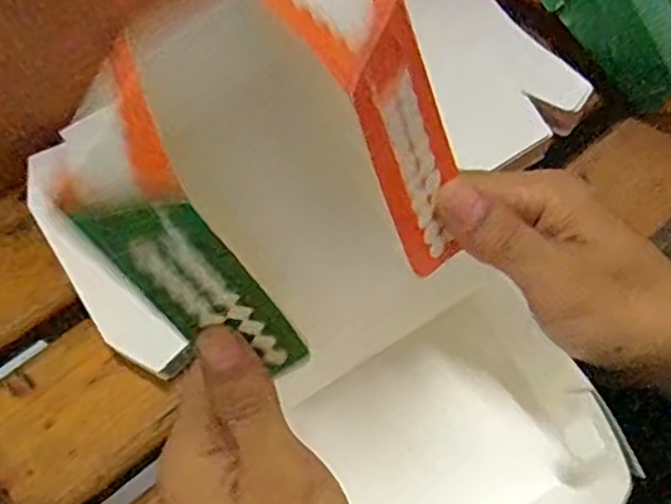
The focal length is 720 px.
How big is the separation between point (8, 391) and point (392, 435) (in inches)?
9.40

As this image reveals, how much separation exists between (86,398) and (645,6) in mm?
390

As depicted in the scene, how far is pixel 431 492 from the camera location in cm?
28.7

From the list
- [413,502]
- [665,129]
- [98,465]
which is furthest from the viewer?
[665,129]

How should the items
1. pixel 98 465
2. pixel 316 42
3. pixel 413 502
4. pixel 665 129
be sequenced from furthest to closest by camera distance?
pixel 665 129, pixel 98 465, pixel 413 502, pixel 316 42

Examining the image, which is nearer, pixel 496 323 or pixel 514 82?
pixel 496 323

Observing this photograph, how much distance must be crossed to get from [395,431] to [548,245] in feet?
0.352

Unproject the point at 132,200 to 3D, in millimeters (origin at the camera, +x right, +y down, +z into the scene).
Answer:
(-47, -11, 181)

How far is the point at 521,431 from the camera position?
0.292 m

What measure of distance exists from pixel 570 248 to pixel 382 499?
127 mm

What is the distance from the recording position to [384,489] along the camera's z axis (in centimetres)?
28.7

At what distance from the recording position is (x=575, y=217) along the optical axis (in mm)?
243

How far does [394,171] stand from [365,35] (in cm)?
4.5

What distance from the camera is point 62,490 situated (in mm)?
393

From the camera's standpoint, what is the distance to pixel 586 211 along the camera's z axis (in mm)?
244

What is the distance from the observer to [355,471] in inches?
11.36

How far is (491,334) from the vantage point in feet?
1.003

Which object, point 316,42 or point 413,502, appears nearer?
point 316,42

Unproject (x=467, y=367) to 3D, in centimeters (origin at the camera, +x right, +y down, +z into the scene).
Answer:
(5.8, 5.0, 30.4)

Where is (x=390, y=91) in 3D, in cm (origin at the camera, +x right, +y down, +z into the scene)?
(1.7, -4.4, 20.3)

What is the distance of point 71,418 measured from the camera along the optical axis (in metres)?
0.413

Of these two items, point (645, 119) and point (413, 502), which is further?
point (645, 119)
